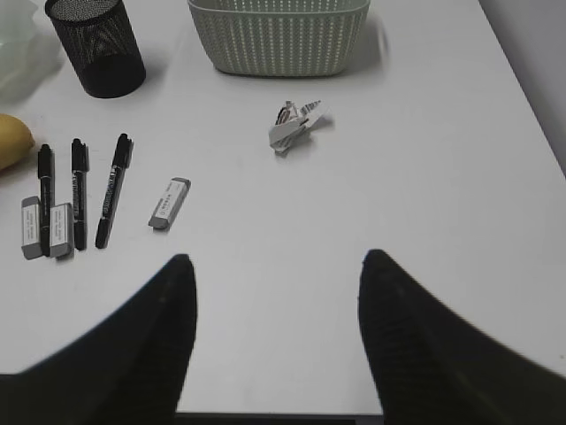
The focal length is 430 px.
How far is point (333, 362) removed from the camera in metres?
0.318

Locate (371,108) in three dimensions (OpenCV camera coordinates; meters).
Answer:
(0.096, -0.097, 0.482)

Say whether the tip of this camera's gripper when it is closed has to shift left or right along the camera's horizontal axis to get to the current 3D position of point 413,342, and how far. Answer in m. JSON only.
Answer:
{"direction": "right", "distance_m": 0.026}

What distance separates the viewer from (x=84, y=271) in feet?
1.218

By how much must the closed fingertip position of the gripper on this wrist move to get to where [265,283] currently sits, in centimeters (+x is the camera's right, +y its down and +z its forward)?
(-1.5, 4.7, 23.6)

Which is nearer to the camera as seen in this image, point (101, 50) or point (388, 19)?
point (101, 50)

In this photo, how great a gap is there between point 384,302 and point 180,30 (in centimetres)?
57.2

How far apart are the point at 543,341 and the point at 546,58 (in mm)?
315

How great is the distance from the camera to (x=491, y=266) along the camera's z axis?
1.179ft

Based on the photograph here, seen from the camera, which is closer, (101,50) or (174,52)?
(101,50)

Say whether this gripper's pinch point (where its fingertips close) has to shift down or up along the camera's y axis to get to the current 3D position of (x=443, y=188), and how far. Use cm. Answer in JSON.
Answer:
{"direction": "up", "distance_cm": 3.3}

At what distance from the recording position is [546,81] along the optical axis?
47.5 cm

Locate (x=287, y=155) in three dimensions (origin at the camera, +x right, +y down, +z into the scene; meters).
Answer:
(0.003, -0.042, 0.444)

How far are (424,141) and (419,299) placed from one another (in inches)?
15.06

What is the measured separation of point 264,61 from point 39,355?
36.0 centimetres

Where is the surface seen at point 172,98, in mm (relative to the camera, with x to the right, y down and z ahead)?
(-131, -113, 504)

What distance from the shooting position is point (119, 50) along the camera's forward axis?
18.84 inches

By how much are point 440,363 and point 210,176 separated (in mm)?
376

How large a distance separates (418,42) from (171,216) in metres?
0.379

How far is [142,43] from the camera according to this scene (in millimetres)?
573

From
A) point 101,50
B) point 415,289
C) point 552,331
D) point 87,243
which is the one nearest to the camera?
point 415,289

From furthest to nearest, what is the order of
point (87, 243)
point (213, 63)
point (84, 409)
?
point (213, 63) → point (87, 243) → point (84, 409)

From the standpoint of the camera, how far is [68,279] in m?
0.368

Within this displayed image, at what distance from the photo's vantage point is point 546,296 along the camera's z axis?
343mm

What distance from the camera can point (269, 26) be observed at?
18.03 inches

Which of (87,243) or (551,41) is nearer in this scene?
(87,243)

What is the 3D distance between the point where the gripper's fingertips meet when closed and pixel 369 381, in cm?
22.4
